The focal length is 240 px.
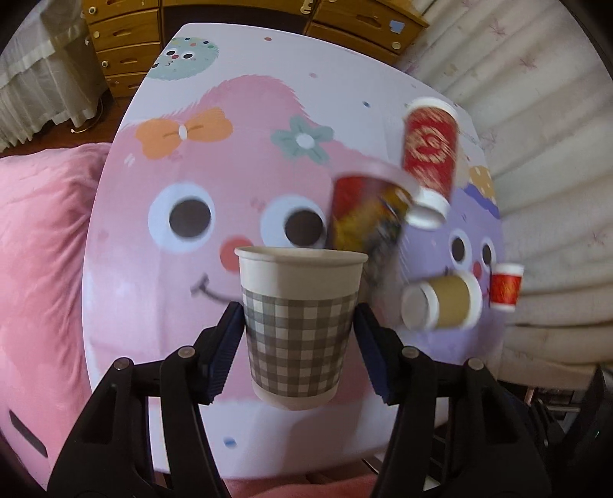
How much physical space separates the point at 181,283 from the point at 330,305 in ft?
0.511

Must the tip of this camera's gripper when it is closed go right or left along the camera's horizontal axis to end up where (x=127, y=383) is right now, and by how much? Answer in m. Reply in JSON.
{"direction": "left", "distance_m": 0.059}

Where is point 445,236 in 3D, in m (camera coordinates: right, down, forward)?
(0.214, -0.007, 0.300)

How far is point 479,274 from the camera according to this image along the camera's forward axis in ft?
1.034

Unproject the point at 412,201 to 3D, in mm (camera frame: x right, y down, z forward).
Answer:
(99, -36, 192)

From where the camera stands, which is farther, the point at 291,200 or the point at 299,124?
the point at 299,124

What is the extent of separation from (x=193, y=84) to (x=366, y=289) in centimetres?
31.0

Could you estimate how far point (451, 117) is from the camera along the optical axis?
24.0cm

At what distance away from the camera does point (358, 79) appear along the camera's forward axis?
12.43 inches

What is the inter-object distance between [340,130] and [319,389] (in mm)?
282

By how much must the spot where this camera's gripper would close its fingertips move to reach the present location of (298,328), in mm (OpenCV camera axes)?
(-1, 2, -36)

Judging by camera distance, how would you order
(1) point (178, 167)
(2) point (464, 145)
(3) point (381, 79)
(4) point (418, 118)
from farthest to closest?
(2) point (464, 145) > (3) point (381, 79) > (4) point (418, 118) > (1) point (178, 167)

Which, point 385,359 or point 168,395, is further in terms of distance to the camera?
point 385,359

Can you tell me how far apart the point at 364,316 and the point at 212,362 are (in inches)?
2.77

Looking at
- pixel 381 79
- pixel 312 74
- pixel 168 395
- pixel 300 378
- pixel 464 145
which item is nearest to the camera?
pixel 168 395

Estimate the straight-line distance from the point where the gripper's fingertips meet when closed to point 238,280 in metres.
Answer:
0.097

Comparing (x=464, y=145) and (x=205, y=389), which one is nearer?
(x=205, y=389)

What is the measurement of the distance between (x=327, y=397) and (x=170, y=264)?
0.172 m

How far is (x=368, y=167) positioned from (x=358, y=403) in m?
0.250

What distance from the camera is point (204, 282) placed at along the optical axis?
200mm

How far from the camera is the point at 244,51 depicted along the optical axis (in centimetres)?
26.3

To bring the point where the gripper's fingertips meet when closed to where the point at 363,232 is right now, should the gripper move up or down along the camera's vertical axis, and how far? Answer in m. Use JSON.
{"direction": "up", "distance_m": 0.041}

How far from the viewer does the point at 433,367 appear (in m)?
0.064

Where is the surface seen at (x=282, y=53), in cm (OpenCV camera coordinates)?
(-2.9, -29.3, 28.2)

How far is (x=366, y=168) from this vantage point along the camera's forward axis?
0.179 metres

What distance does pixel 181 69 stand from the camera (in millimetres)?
229

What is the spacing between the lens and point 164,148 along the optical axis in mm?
208
